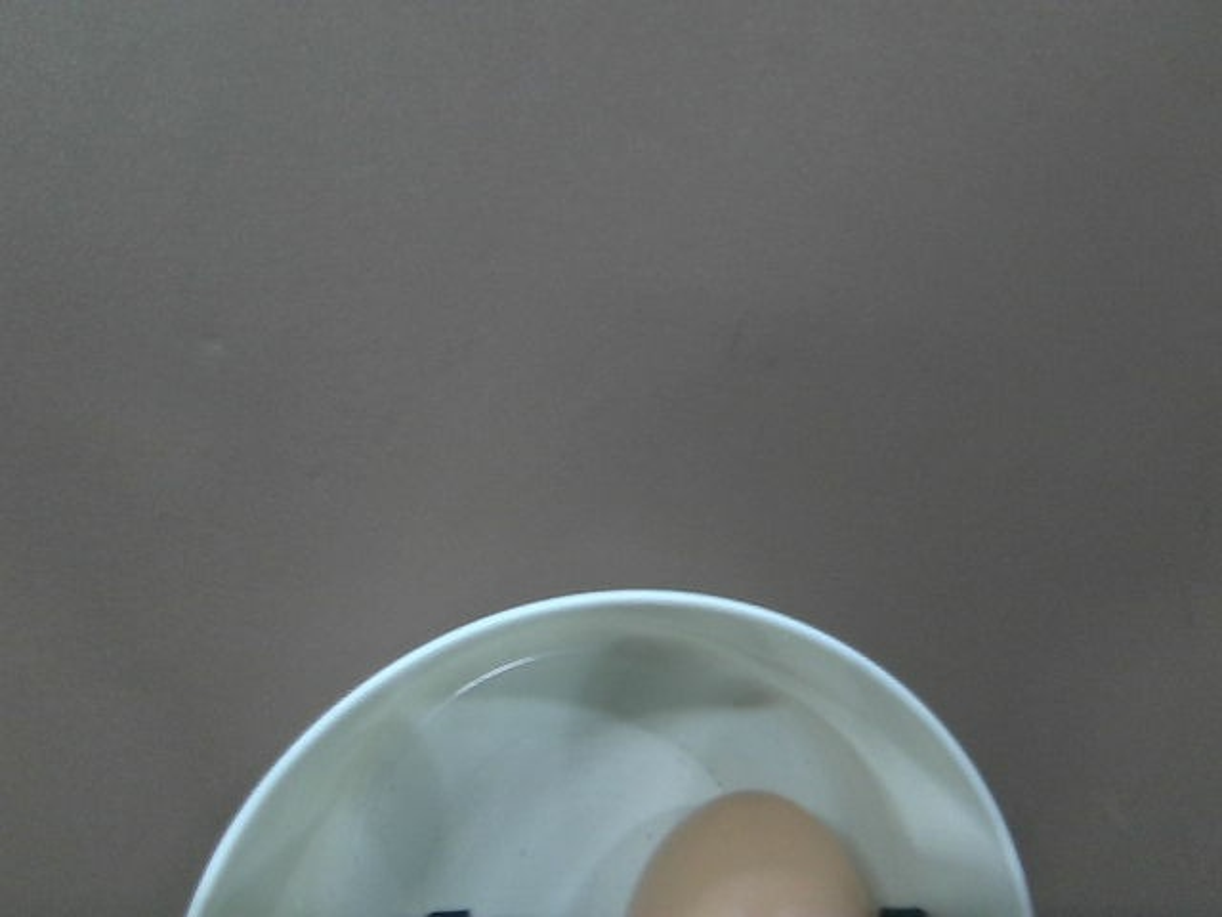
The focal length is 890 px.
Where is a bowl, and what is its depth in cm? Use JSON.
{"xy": [506, 774], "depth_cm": 15.5}
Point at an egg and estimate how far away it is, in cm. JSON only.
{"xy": [749, 854], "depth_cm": 14.0}
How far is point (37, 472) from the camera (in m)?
0.148
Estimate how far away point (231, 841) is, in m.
0.112
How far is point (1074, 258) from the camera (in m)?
0.174
